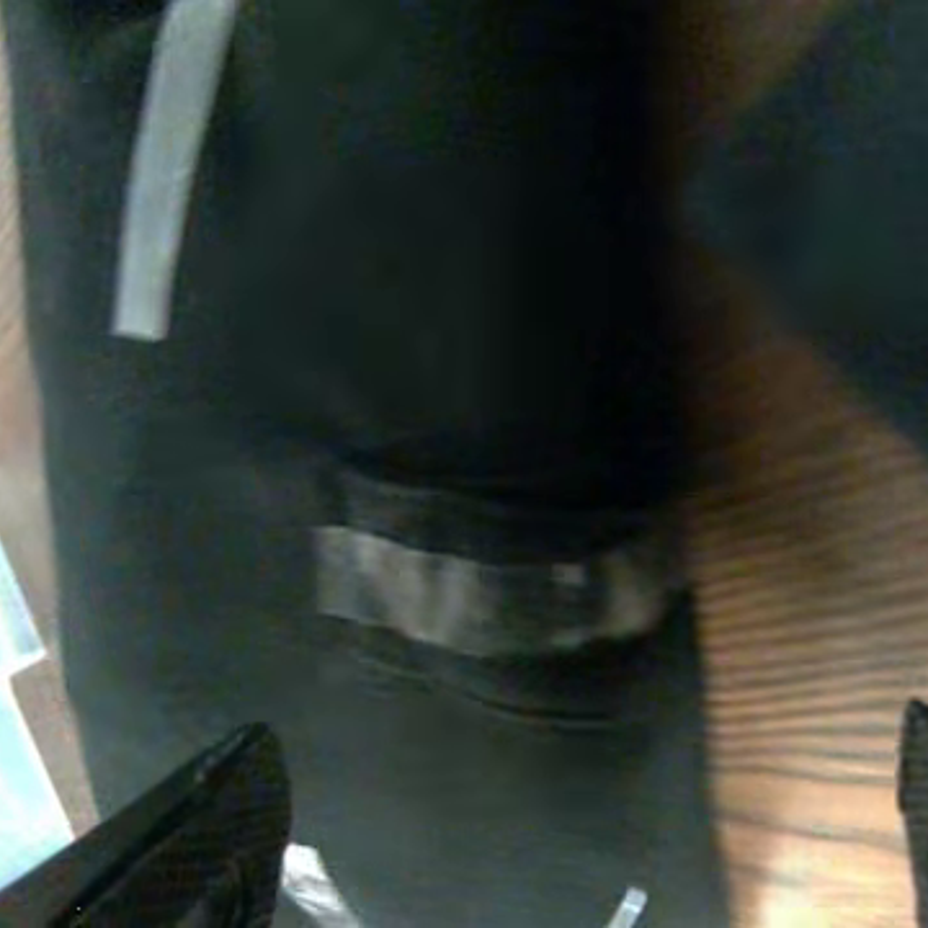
- The folded black garment at x=385, y=387 is the target. How far do I shift sideways and vertically to align?
A: 2.1cm right; 3.6cm down
B: 2.1cm left; 3.6cm up
C: 2.1cm left; 3.6cm down
D: 2.1cm right; 3.6cm up
- B
